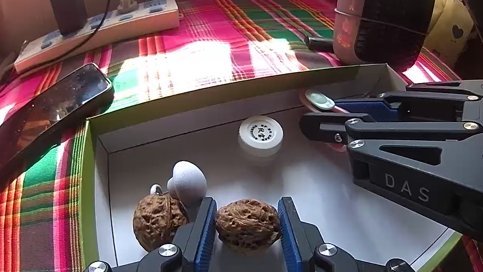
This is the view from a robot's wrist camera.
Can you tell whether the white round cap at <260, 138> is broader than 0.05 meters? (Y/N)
N
